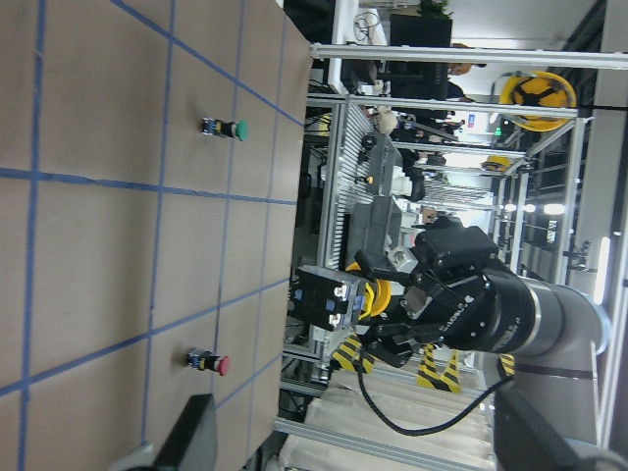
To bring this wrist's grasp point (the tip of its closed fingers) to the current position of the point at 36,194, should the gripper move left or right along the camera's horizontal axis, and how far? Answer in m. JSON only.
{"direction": "left", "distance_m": 0.331}

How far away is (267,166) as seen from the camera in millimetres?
1157

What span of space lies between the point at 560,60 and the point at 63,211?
1.249 meters

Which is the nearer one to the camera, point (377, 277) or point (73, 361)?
point (377, 277)

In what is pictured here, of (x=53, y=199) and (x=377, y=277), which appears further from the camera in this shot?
(x=53, y=199)

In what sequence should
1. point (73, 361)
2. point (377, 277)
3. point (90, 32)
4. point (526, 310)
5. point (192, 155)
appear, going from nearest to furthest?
point (377, 277)
point (526, 310)
point (90, 32)
point (73, 361)
point (192, 155)

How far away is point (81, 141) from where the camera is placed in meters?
0.570

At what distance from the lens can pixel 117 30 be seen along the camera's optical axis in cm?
60.4

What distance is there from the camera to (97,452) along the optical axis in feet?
2.205

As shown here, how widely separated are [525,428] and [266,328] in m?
1.226

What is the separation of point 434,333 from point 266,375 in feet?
3.462

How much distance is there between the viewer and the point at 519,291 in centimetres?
41.6

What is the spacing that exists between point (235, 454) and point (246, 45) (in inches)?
39.79

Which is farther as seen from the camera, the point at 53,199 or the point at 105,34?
the point at 105,34

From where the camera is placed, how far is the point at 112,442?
0.704 metres

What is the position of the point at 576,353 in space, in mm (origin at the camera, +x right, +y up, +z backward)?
(251, -112, -438)

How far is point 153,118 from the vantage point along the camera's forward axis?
0.700 meters

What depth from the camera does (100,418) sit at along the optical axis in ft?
2.200

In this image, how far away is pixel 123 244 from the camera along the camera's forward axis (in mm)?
671

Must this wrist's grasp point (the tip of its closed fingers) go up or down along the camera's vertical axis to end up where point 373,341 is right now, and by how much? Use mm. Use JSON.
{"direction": "down", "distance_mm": 39}

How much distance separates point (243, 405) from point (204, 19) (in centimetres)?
93.2

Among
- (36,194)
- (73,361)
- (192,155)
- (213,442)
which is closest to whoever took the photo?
(213,442)

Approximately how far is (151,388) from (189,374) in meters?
0.127

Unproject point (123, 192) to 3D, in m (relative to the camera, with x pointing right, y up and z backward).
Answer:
(-0.279, 0.064, -0.656)

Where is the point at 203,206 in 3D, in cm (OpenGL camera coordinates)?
(-21.9, 6.0, -88.3)

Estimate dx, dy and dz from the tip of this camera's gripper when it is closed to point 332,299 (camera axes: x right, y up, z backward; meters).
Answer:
(0.000, 0.007, -0.204)

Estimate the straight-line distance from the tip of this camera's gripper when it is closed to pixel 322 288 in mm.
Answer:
205
